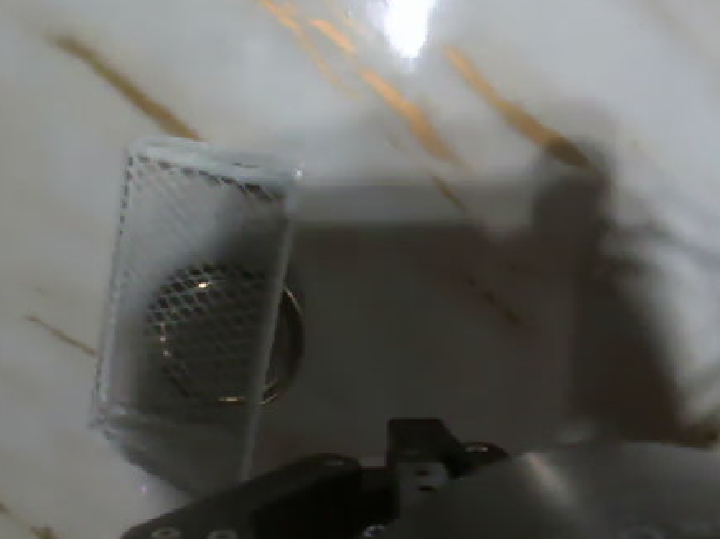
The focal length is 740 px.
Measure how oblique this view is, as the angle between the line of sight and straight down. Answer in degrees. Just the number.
17

